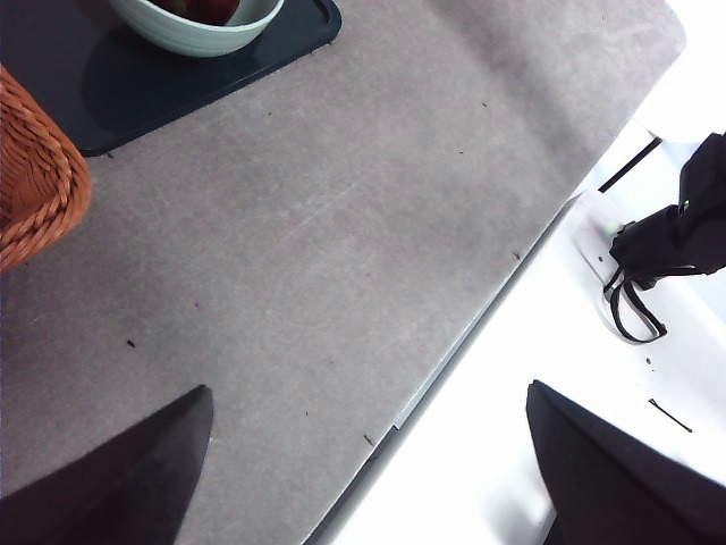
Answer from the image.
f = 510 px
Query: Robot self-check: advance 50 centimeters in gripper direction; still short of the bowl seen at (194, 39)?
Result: no
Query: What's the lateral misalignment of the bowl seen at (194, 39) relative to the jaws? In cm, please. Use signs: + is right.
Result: -11.2
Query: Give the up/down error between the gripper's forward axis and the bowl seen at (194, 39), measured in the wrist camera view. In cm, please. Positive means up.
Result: +9.5
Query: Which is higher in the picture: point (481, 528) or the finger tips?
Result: the finger tips
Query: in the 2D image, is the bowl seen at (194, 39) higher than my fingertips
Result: yes
